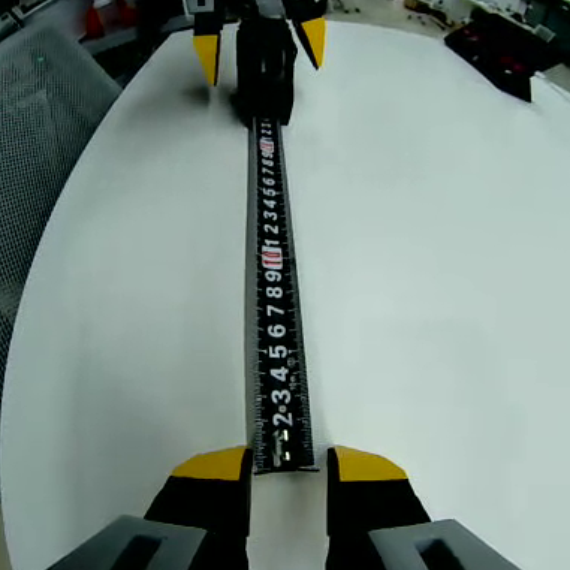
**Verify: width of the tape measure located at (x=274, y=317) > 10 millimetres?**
Yes

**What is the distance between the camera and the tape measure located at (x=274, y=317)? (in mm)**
I'd say 152 millimetres.

